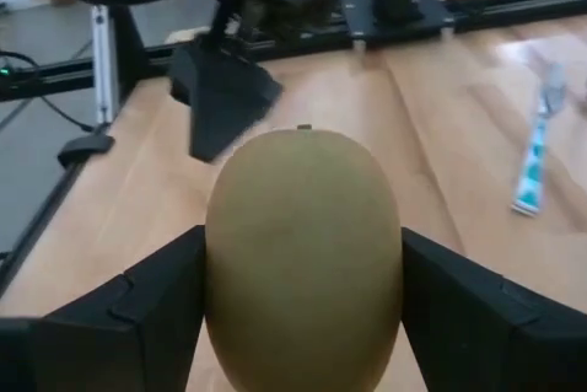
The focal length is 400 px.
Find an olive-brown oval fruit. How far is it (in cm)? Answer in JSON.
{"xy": [303, 226], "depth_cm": 7.9}
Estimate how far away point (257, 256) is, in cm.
8.1
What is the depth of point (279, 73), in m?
0.505
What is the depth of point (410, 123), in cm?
37.3
